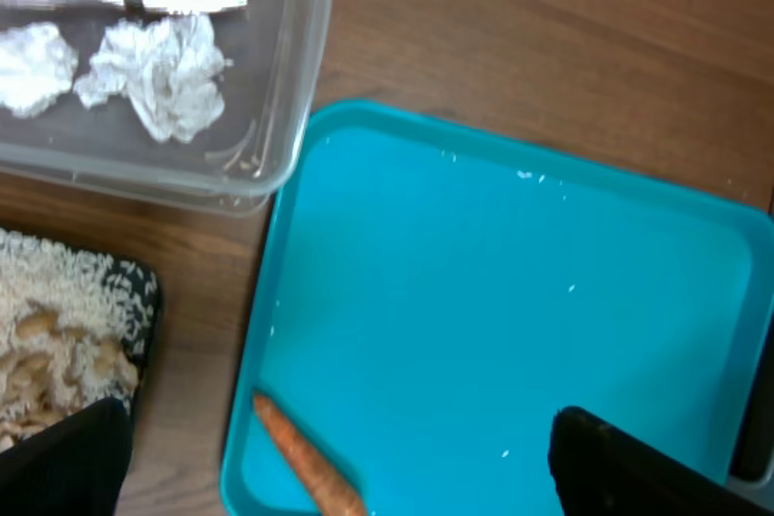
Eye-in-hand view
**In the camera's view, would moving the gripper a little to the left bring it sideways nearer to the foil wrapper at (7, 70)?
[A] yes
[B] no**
[A]

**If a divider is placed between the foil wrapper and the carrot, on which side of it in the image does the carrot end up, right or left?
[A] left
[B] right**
[B]

